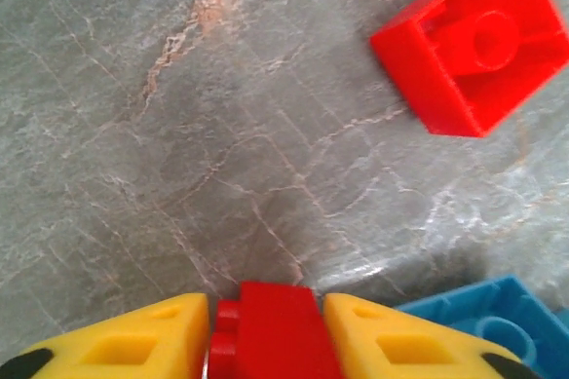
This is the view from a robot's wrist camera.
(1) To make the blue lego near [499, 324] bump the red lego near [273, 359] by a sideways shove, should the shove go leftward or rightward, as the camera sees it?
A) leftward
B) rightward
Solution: A) leftward
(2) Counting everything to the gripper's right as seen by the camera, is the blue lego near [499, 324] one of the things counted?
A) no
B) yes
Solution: B) yes
